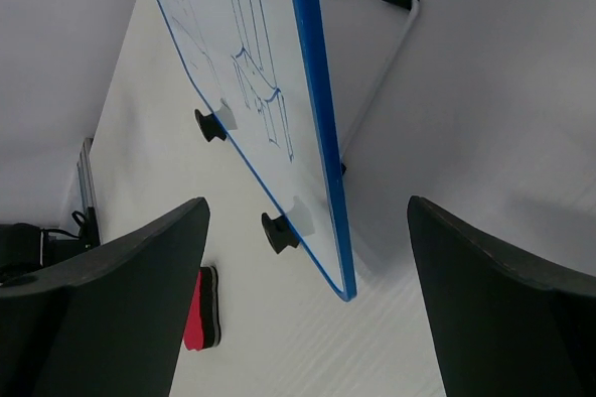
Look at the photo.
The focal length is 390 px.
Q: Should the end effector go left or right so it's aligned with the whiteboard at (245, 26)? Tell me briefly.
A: Left, judging by the image.
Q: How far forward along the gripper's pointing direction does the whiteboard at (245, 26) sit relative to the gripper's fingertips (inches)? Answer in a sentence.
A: The whiteboard at (245, 26) is 2.0 inches ahead.
